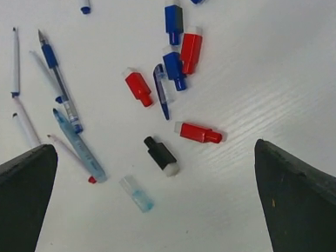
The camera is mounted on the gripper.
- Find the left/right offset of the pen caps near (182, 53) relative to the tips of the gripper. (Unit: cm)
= 2.0 to the right
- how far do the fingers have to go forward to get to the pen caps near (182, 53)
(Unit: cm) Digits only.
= 14.1
